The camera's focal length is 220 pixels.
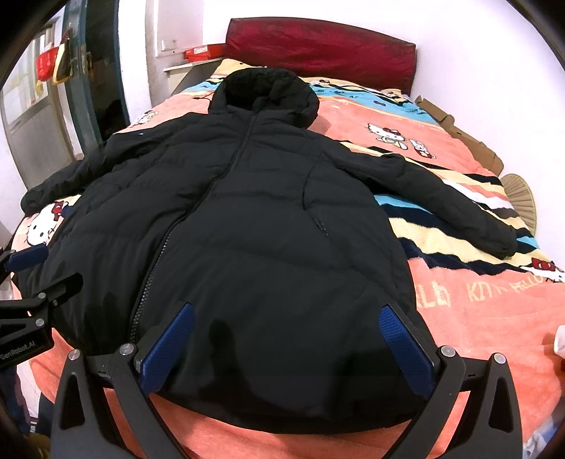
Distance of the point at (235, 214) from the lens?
21.1 cm.
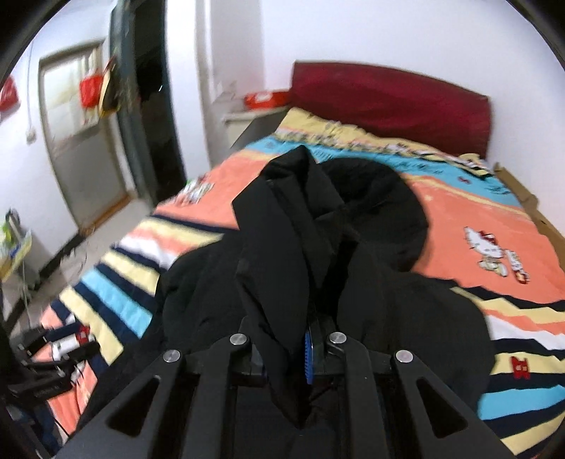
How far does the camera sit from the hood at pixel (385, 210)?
43.5 cm.
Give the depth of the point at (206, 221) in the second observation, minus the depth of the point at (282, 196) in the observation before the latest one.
26.5 cm.
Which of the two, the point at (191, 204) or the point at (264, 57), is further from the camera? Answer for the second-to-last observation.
The point at (264, 57).
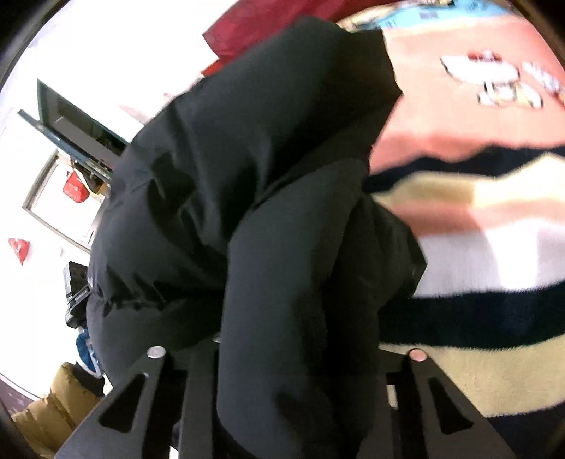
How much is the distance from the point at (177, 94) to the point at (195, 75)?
24.3 cm.
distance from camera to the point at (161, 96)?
94.6 cm.
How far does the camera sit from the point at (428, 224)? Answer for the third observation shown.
12.7 cm.
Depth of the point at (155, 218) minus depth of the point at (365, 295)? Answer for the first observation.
5.3 cm.
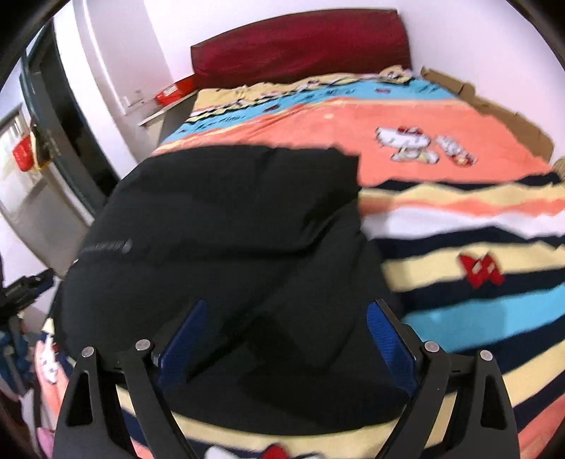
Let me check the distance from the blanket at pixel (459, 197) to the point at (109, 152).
167.1 cm.
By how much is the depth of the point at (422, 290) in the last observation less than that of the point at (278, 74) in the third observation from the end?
109.6 cm.
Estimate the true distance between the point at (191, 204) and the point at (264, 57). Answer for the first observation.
157.2 cm.
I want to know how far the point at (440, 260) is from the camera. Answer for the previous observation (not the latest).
11.8 cm.
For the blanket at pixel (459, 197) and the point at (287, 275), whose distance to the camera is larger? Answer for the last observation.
The blanket at pixel (459, 197).
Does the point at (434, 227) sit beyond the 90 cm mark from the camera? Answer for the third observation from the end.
No.
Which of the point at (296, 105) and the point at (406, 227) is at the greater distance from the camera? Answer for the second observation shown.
The point at (296, 105).
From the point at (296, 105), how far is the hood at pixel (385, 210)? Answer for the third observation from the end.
121.9 cm.
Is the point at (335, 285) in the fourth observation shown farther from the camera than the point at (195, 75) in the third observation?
No.
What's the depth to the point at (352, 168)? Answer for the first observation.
35.1 cm.
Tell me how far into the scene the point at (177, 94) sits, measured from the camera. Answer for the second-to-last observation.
102.8 cm.
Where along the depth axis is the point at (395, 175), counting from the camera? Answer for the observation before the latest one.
17.1 cm.
